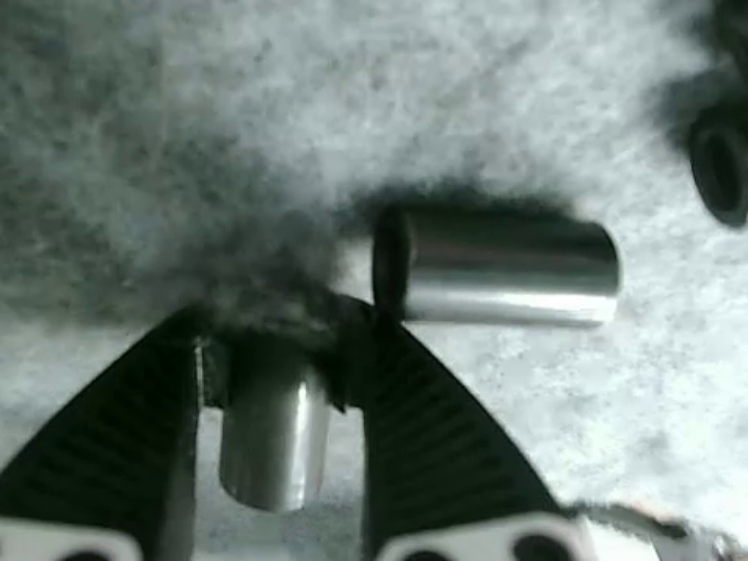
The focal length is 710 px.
Prompt: How wide is the short metal sleeve at pixel (268, 437) from the gripper's point of view? Measure in mm. No need to be exact.
Response: It's about 17 millimeters across.

Prompt: depth of the short metal sleeve at pixel (268, 437)
Measure in mm. No need to be exact.
Response: It's roughly 110 millimeters from the lens.

